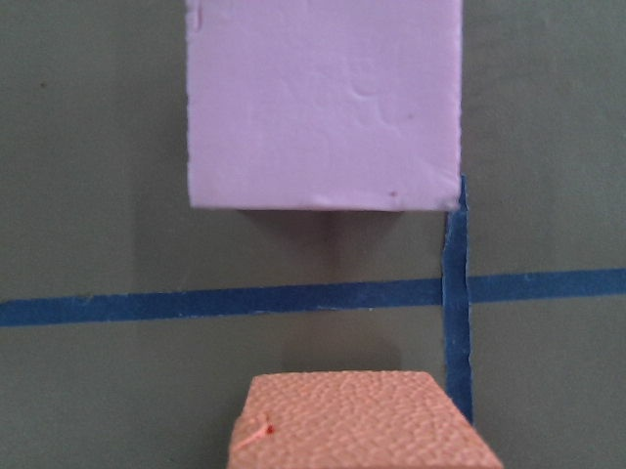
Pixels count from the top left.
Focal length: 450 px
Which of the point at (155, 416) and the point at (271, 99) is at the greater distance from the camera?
The point at (155, 416)
